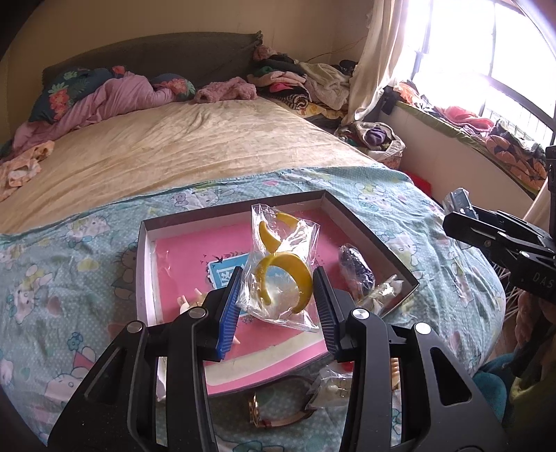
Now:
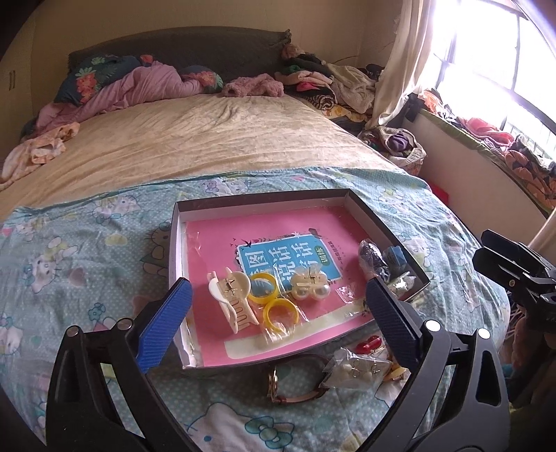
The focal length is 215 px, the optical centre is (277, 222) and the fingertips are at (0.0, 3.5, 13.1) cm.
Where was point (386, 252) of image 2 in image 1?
[368, 255]
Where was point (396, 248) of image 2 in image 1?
[379, 250]
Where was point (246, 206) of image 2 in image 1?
[216, 218]
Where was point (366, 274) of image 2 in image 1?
[348, 282]
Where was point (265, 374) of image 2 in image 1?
[246, 400]
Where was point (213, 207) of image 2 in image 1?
[181, 222]
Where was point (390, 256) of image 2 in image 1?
[373, 259]
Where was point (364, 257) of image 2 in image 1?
[345, 264]
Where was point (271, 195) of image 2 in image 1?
[242, 204]
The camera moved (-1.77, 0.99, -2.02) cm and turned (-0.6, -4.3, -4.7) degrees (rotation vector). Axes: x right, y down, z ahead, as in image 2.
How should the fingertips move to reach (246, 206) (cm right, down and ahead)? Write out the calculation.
In image 1: (216, 218)
Lens distortion: too large to triangulate
Depth ≈ 32.7 cm
Right of the camera = (x - centre x) * depth / focal length = (246 - 277) * 32.7 / 215 = -4.7 cm
Down from the camera = (y - centre y) * depth / focal length = (206 - 222) * 32.7 / 215 = -2.4 cm
Offset = (right, down, depth) - fingertips = (-4.7, -2.4, 32.7) - (0.0, 3.5, 13.1) = (-4.7, -5.9, 19.6) cm
Between the fingers? no
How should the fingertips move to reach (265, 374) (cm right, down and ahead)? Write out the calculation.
In image 1: (246, 400)
Lens distortion: too large to triangulate
Depth ≈ 16.6 cm
Right of the camera ≈ -1.1 cm
Down from the camera ≈ 14.5 cm
Offset = (right, down, depth) - fingertips = (-1.1, 14.5, 16.6) - (0.0, 3.5, 13.1) = (-1.1, 11.0, 3.5) cm
Between the fingers? no
